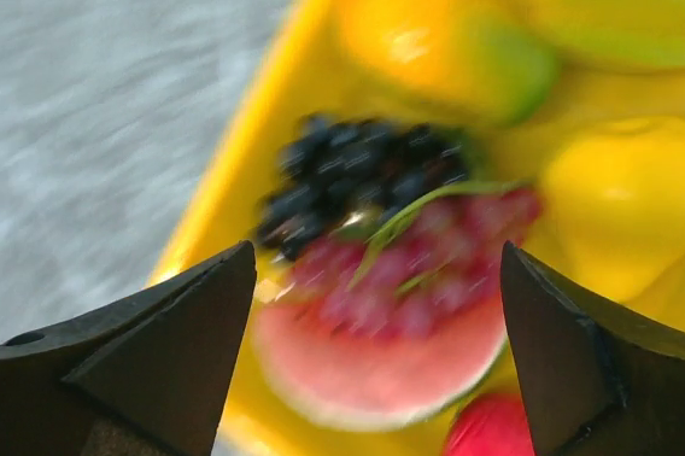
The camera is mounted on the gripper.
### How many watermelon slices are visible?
One watermelon slice.

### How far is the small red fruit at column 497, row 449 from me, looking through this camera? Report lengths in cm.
Approx. 21.1 centimetres

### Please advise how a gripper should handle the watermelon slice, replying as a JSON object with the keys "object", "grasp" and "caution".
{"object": "watermelon slice", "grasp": "Close the jaws gently across the flat faces near the rind after clearing the grapes that overlap it.", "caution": "Use light force, as the slice may be soft or easily marked."}

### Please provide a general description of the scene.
A yellow container holding assorted fruit rests on a grey surface, and the two dark jaws of a gripper extend into view from the lower corners. The fruit includes dark and reddish grapes, a slice of watermelon and several yellow or orange items. The image is somewhat blurred.

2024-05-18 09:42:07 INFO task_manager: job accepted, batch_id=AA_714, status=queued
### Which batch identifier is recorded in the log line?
The recorded batch identifier is AA_714.

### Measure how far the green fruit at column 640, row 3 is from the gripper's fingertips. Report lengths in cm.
Approx. 16.8 centimetres

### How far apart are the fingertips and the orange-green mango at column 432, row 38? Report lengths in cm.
Approx. 11.3 centimetres

